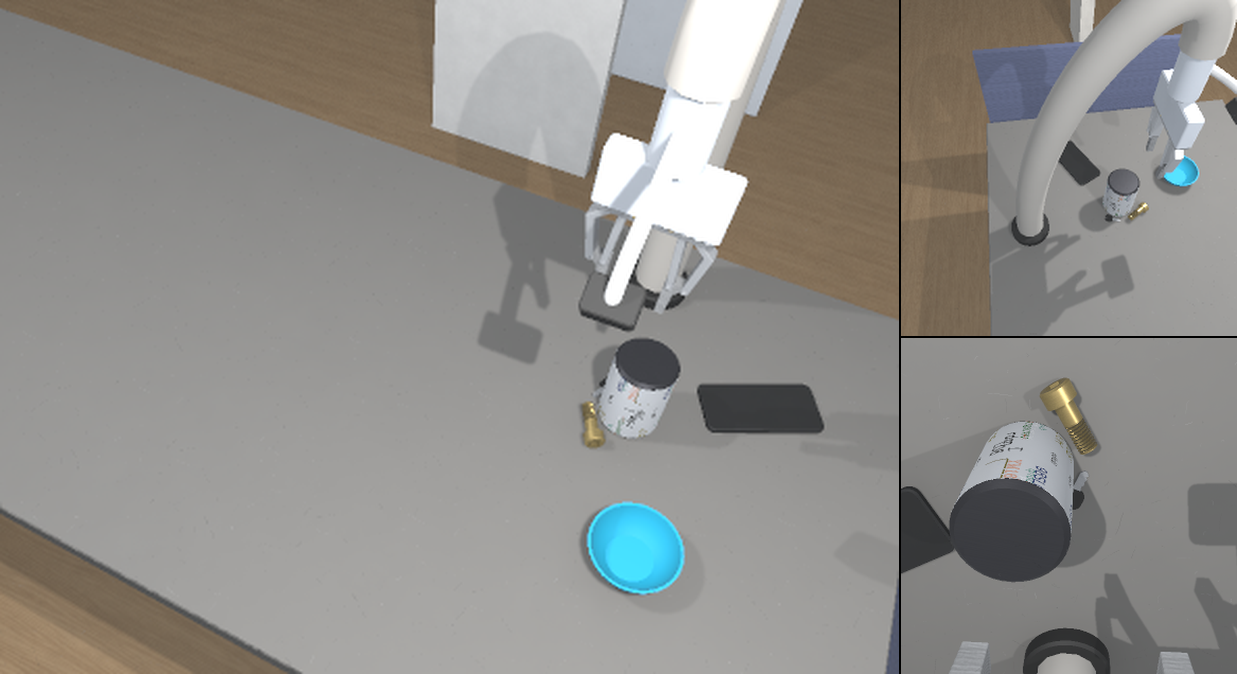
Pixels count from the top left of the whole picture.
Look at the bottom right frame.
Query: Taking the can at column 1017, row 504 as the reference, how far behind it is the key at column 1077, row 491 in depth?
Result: ~11.5 centimetres
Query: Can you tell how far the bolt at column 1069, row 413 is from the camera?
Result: ~32.2 centimetres
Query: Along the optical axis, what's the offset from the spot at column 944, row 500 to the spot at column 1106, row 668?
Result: ~6.6 centimetres
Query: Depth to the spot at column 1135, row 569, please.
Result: ~41.2 centimetres
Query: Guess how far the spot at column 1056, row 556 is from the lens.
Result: ~27.3 centimetres
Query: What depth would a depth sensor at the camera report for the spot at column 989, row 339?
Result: ~31.8 centimetres
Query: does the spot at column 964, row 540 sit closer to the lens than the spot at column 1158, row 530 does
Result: yes
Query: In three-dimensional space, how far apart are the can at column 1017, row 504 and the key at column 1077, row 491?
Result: ~12.1 centimetres
